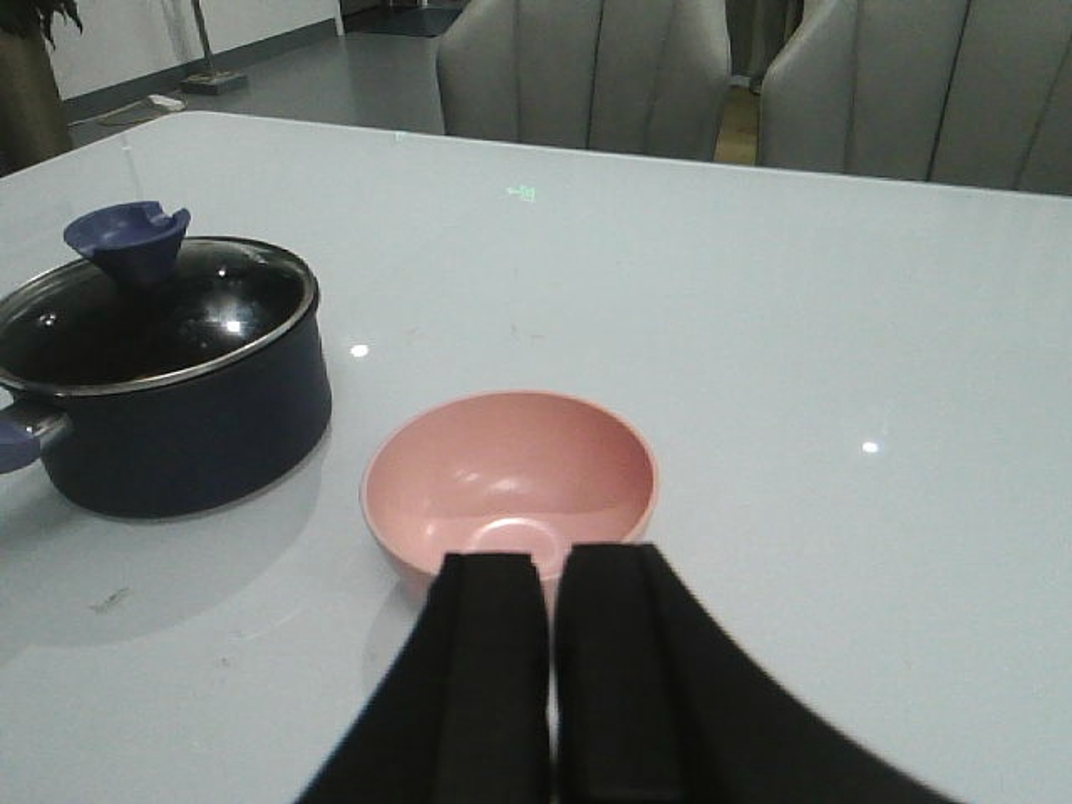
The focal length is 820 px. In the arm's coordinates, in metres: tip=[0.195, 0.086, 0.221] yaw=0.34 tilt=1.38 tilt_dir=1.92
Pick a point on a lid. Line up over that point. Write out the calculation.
Lid: pixel (84, 334)
Going straight down, the gripper lands at: (551, 609)
Offset right in the image: about -0.237 m
Offset up in the image: about 0.291 m
Image right, in the arm's axes = (cos(yaw), sin(yaw)) = (cos(0.34), sin(0.34)) = (0.943, 0.333)
Image up, in the arm's axes = (-sin(yaw), cos(yaw)) = (-0.333, 0.943)
Move = offset right * image right + offset up * image up = -0.237 * (0.943, 0.333) + 0.291 * (-0.333, 0.943) = (-0.320, 0.195) m
New position = tip + move = (0.195, 0.086) + (-0.320, 0.195) = (-0.125, 0.281) m
Distance to move = sqrt((-0.320)^2 + 0.195^2) = 0.375 m
Lined up before the move (within 0.02 m)? 0.375 >= 0.02, so no
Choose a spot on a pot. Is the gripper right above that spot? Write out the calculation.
Pot: pixel (164, 376)
Going straight down, the gripper lands at: (551, 609)
Offset right in the image: about -0.183 m
Offset up in the image: about 0.254 m
Image right, in the arm's axes = (cos(yaw), sin(yaw)) = (cos(0.34), sin(0.34)) = (0.943, 0.333)
Image up, in the arm's axes = (-sin(yaw), cos(yaw)) = (-0.333, 0.943)
Move = offset right * image right + offset up * image up = -0.183 * (0.943, 0.333) + 0.254 * (-0.333, 0.943) = (-0.257, 0.179) m
New position = tip + move = (0.195, 0.086) + (-0.257, 0.179) = (-0.062, 0.265) m
Distance to move = sqrt((-0.257)^2 + 0.179^2) = 0.313 m
Lined up (within 0.02 m)? 0.313 >= 0.02, so no
